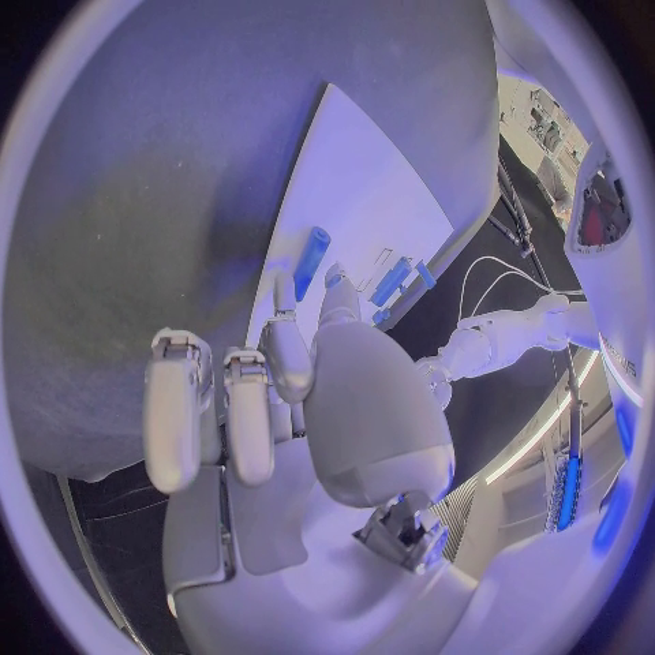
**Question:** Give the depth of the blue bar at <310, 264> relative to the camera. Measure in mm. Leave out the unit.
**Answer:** 123

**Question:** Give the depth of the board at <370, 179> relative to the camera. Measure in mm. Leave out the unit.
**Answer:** 113

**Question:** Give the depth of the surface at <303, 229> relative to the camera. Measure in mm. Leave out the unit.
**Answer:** 118

